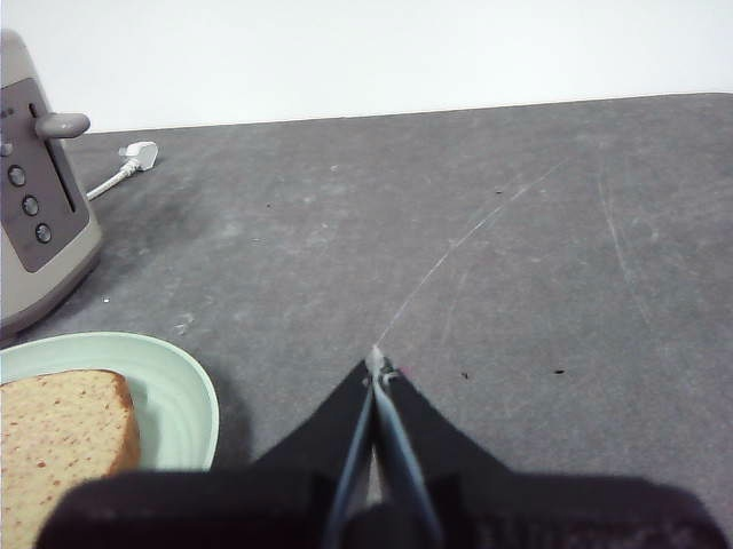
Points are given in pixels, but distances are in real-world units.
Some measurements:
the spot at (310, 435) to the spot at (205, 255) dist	38.0 cm
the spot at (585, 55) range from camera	70.8 cm
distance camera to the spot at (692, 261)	37.8 cm
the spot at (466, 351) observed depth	31.6 cm
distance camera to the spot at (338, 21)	69.8 cm
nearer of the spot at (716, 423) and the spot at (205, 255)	the spot at (716, 423)
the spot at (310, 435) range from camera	8.9 cm
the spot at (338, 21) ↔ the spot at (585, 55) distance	33.9 cm
